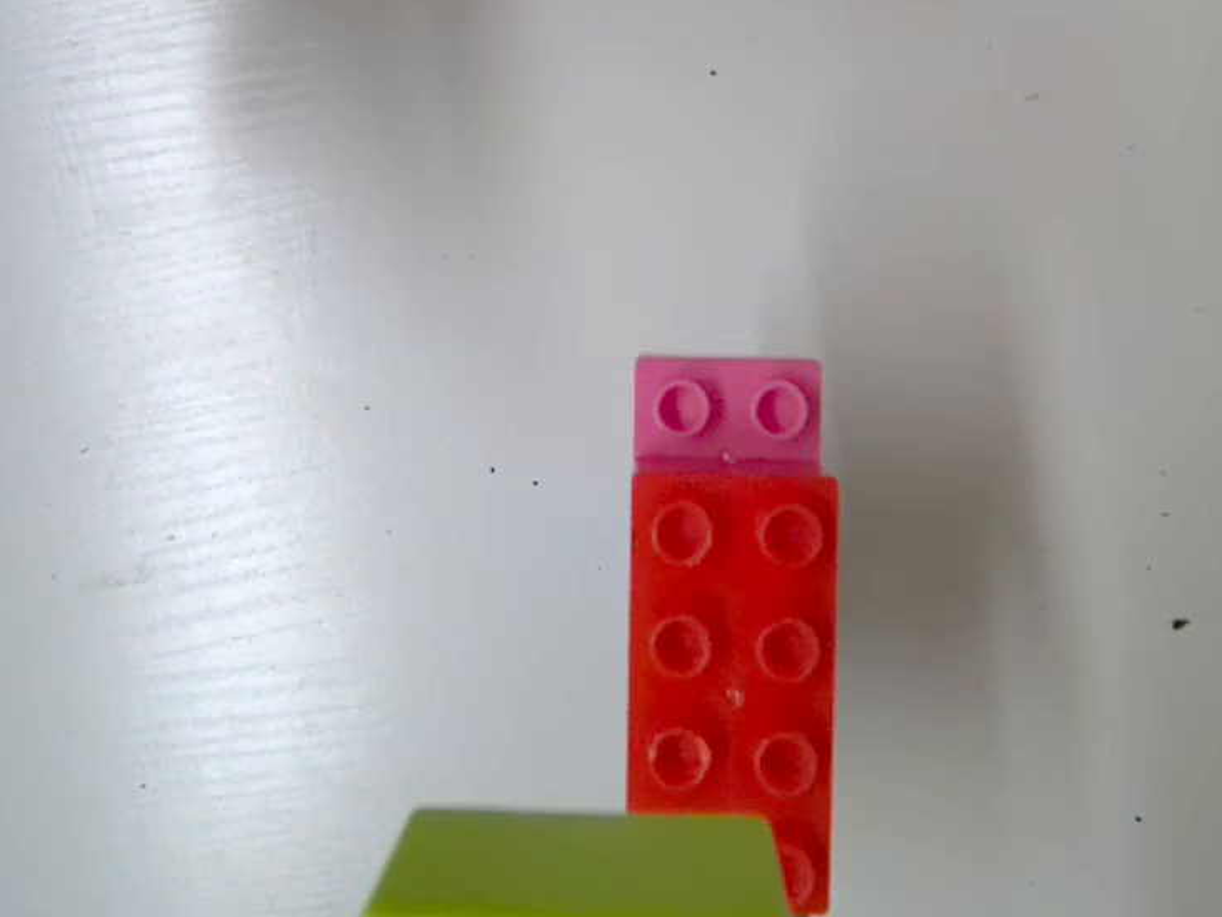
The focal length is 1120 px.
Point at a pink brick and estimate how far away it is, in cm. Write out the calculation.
Pixel: (726, 414)
Opposite edges: (636, 412), (821, 416)
Span in the image = √((821 - 636)² + (416 - 412)²) = 185 px
Real span ≈ 3.1 cm
Depth = focal length × real span / span in the image = 1120 × 3.1 / 185 = 18.8 cm
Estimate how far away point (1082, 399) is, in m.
0.28
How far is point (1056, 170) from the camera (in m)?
0.28
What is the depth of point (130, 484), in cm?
29.5
